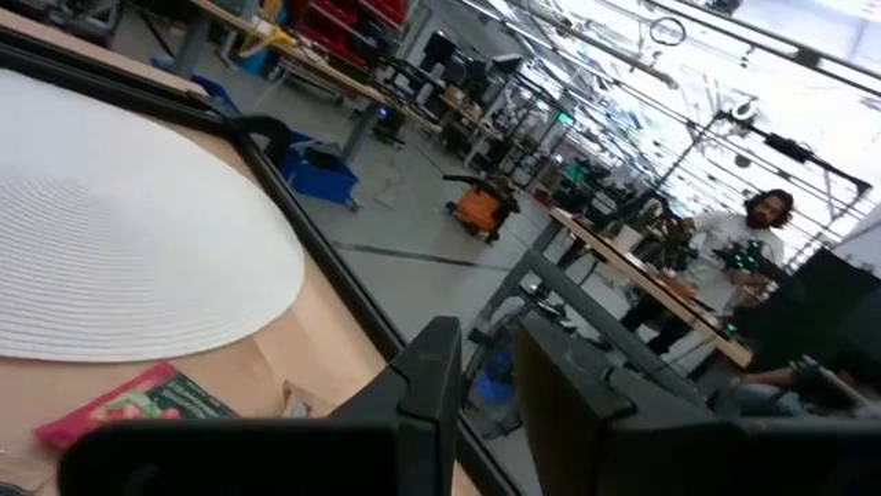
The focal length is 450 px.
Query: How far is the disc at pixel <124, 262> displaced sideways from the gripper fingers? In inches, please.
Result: left: 9.3
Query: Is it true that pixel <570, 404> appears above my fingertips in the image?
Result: No
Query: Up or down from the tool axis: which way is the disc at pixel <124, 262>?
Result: down
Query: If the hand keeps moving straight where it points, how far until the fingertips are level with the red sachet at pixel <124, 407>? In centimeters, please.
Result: 9.1
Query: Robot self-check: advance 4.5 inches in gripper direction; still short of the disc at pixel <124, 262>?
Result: Yes
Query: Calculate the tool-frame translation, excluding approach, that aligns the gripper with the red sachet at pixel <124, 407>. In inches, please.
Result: left: 7.0; down: 4.0
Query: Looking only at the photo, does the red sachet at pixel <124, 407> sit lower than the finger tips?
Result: Yes
